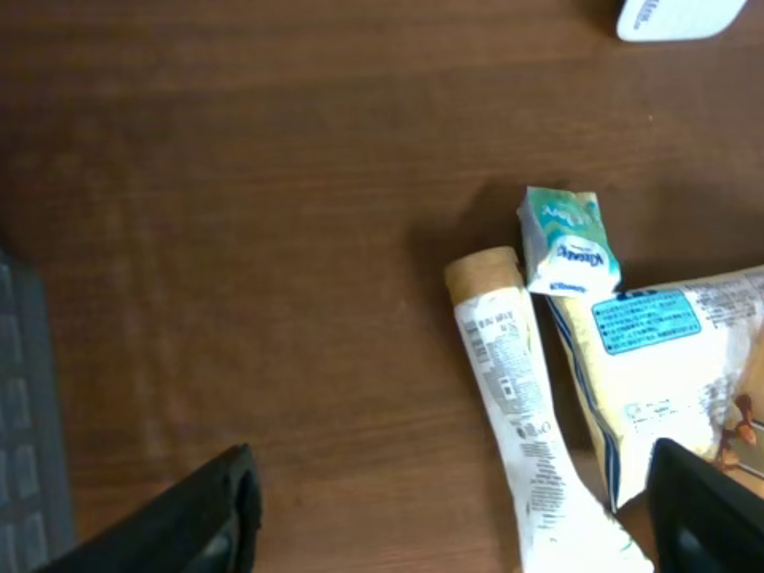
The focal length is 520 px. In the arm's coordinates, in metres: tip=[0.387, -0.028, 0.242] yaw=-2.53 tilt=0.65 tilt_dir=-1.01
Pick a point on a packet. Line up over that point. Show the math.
Packet: at (573, 269)
Spot straight below the gripper: (439, 411)
Offset right in the picture ≈ 0.080 m
Offset up in the picture ≈ 0.087 m
Picture right, in the arm's axes = (cos(yaw), sin(yaw)) = (cos(-2.53), sin(-2.53)) = (-0.819, -0.574)
Picture up, in the arm's axes = (-sin(yaw), cos(yaw)) = (0.574, -0.819)
Move = offset right × picture right + offset up × picture up = 0.080 × (-0.819, -0.574) + 0.087 × (0.574, -0.819) = (-0.016, -0.117) m
Goal = tip + move = (0.387, -0.028) + (-0.016, -0.117) = (0.371, -0.145) m
Length of the move = √((-0.016)² + (-0.117)²) = 0.118 m
Lined up already (within 0.02 m)? 0.118 ≥ 0.02, so no
